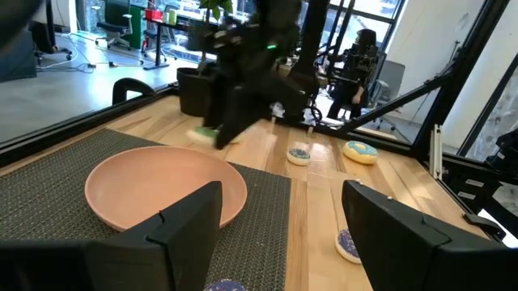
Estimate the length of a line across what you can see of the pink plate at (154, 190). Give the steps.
Real size: about 19.4 cm
Edges: (84, 190), (245, 184)
Size in the image = sqrt((245 - 84)^2 + (190 - 184)^2) = 161 px
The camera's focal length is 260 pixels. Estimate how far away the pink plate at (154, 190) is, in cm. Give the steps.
Depth = focal length * real size / size in the image = 260 * 19.4 / 161 = 31.3 cm
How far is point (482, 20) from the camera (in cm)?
59.5
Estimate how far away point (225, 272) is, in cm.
26.6
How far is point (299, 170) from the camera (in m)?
0.515
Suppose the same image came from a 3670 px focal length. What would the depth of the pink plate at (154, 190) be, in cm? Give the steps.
Depth = focal length * real size / size in the image = 3670 * 19.4 / 161 = 442.2 cm
